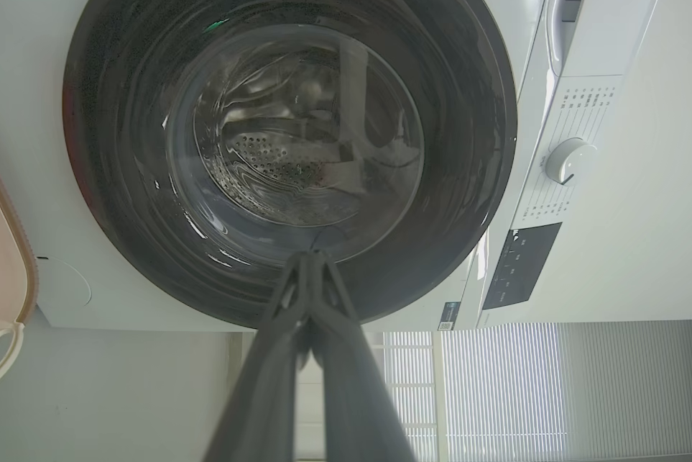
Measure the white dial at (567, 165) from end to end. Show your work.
Physical span ≈ 5.7 cm
Opposite edges: (557, 182), (583, 140)
Span in the image = √((583 - 557)² + (182 - 140)²) = 49 px
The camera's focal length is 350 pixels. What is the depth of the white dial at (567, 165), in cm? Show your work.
Depth = focal length × physical span / span in the image = 350 × 5.7 / 49 = 40.7 cm
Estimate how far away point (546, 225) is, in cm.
50.3
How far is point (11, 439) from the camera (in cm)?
55.7
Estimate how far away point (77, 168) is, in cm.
39.6
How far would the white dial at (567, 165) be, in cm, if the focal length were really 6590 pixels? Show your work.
Depth = focal length × physical span / span in the image = 6590 × 5.7 / 49 = 766.6 cm
